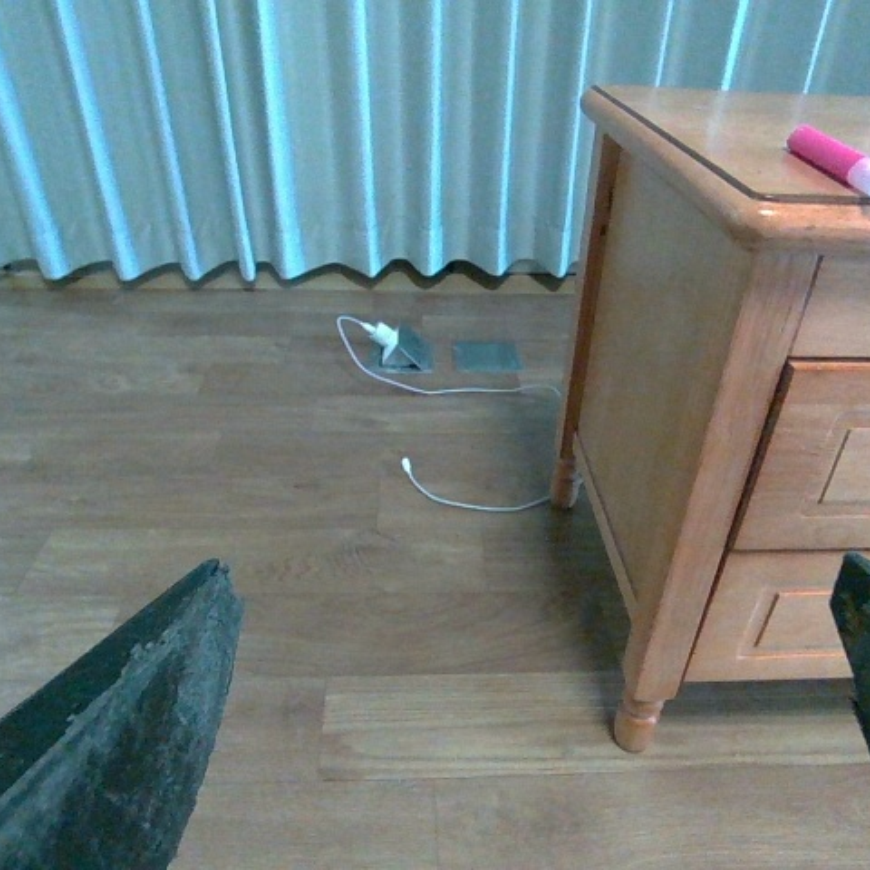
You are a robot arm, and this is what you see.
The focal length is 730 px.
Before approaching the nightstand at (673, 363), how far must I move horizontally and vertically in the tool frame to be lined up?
Right by 5.6 inches / down by 5.4 inches.
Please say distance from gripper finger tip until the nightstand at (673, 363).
Approximately 17.2 inches.
